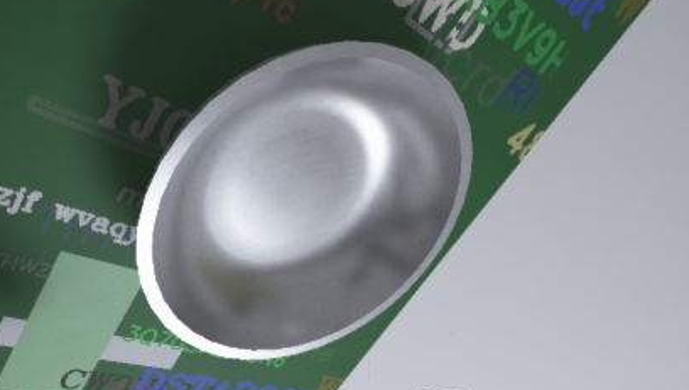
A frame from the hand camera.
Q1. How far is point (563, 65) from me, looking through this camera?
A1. 17.4 cm

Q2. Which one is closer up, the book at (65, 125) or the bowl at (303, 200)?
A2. the book

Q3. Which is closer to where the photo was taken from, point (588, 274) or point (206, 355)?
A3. point (206, 355)

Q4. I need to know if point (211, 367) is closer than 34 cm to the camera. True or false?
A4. true

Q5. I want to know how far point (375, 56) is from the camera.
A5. 11.5 cm

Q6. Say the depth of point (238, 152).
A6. 12.9 cm

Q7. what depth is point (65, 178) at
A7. 11.4 cm

